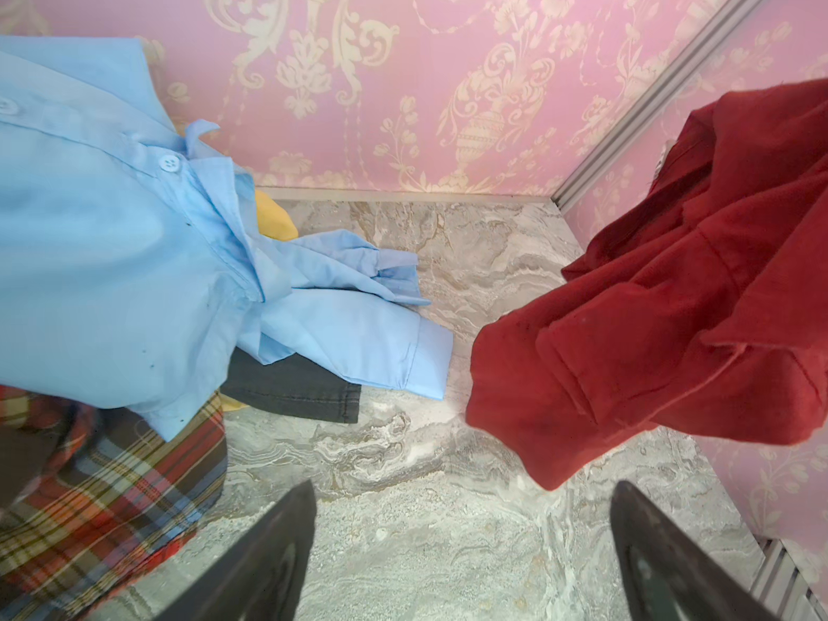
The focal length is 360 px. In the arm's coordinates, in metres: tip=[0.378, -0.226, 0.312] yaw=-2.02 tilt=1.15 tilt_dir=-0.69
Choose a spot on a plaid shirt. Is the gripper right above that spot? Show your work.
Plaid shirt: pixel (113, 481)
Going straight down, the gripper lands at: (299, 553)
Offset right in the picture ~ -0.134 m
Offset up in the picture ~ 0.035 m
Picture right, in the arm's axes = (cos(yaw), sin(yaw)) = (cos(-2.02), sin(-2.02)) = (-0.434, -0.901)
Picture up, in the arm's axes = (-sin(yaw), cos(yaw)) = (0.901, -0.434)
Move = offset right * picture right + offset up * picture up = -0.134 * (-0.434, -0.901) + 0.035 * (0.901, -0.434) = (0.090, 0.106) m
Goal = tip + move = (0.378, -0.226) + (0.090, 0.106) = (0.468, -0.120) m
Distance to move = sqrt(0.090**2 + 0.106**2) = 0.139 m
Lined up (within 0.02 m)? 0.139 >= 0.02, so no
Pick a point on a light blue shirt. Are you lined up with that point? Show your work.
Light blue shirt: pixel (98, 234)
Going straight down, the gripper lands at: (299, 553)
Offset right in the picture ~ -0.167 m
Offset up in the picture ~ 0.138 m
Picture right, in the arm's axes = (cos(yaw), sin(yaw)) = (cos(-2.02), sin(-2.02)) = (-0.434, -0.901)
Picture up, in the arm's axes = (-sin(yaw), cos(yaw)) = (0.901, -0.434)
Move = offset right * picture right + offset up * picture up = -0.167 * (-0.434, -0.901) + 0.138 * (0.901, -0.434) = (0.197, 0.091) m
Goal = tip + move = (0.378, -0.226) + (0.197, 0.091) = (0.575, -0.135) m
Distance to move = sqrt(0.197**2 + 0.091**2) = 0.217 m
Lined up (within 0.02 m)? 0.217 >= 0.02, so no
